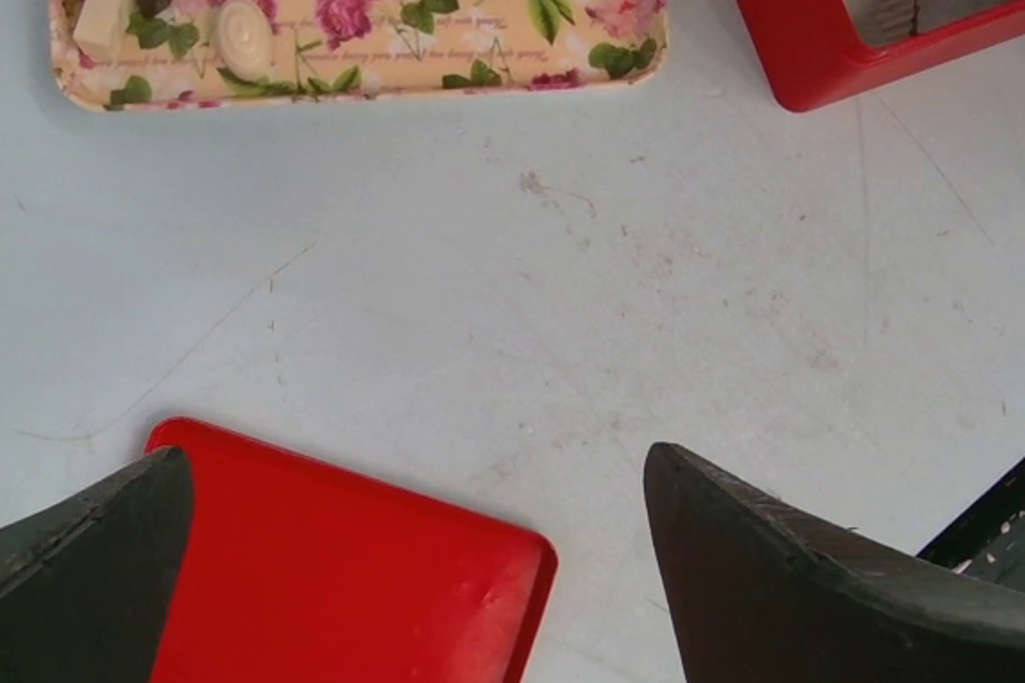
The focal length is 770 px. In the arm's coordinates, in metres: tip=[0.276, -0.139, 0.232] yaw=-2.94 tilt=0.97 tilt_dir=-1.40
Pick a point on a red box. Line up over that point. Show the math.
Red box: pixel (827, 68)
Where the gripper would land: (406, 441)
Gap right in the picture ≈ 0.195 m
Gap up in the picture ≈ 0.170 m
Picture right, in the arm's axes = (cos(yaw), sin(yaw)) = (cos(-2.94), sin(-2.94)) = (-0.980, -0.200)
Picture up, in the arm's axes = (-sin(yaw), cos(yaw)) = (0.200, -0.980)
Move = gap right · picture right + gap up · picture up = 0.195 · (-0.980, -0.200) + 0.170 · (0.200, -0.980) = (-0.157, -0.206) m
Goal = tip + move = (0.276, -0.139) + (-0.157, -0.206) = (0.119, -0.345) m
Length of the move = √((-0.157)² + (-0.206)²) = 0.259 m
Lined up already (within 0.02 m)? 0.259 ≥ 0.02, so no
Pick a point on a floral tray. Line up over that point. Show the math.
Floral tray: pixel (410, 15)
Where the gripper would land: (406, 441)
Gap right in the picture ≈ 0.002 m
Gap up in the picture ≈ 0.211 m
Picture right, in the arm's axes = (cos(yaw), sin(yaw)) = (cos(-2.94), sin(-2.94)) = (-0.980, -0.200)
Picture up, in the arm's axes = (-sin(yaw), cos(yaw)) = (0.200, -0.980)
Move = gap right · picture right + gap up · picture up = 0.002 · (-0.980, -0.200) + 0.211 · (0.200, -0.980) = (0.040, -0.207) m
Goal = tip + move = (0.276, -0.139) + (0.040, -0.207) = (0.316, -0.346) m
Length of the move = √(0.040² + (-0.207)²) = 0.211 m
Lined up already (within 0.02 m)? 0.211 ≥ 0.02, so no
